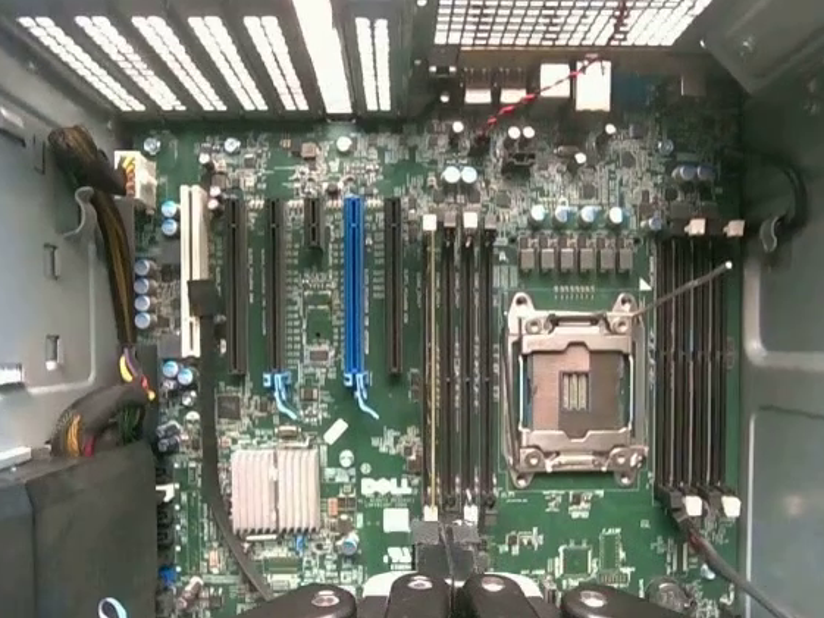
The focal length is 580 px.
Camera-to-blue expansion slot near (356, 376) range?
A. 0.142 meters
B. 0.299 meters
B.
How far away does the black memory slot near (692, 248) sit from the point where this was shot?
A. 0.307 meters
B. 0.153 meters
A.
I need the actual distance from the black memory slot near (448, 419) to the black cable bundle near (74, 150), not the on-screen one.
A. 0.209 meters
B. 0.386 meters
A.
